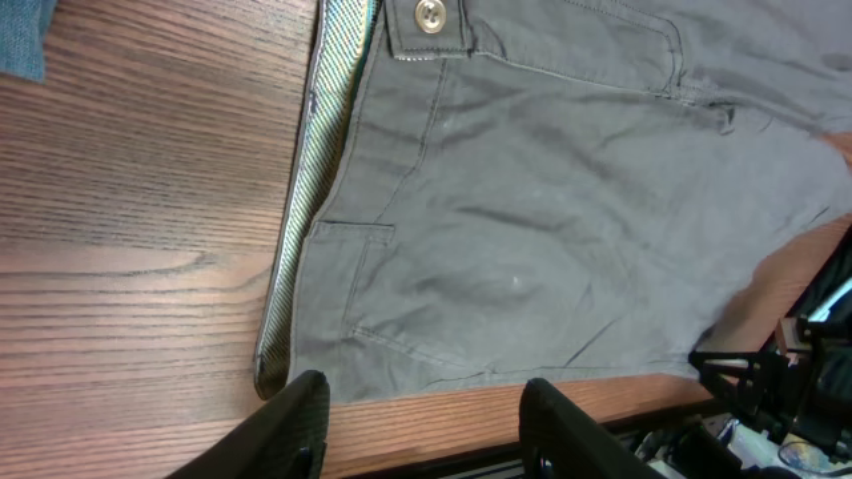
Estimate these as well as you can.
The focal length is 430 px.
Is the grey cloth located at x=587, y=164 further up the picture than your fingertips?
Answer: Yes.
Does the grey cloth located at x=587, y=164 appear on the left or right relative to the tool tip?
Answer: Right.
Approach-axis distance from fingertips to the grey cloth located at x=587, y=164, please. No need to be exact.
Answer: 23cm.
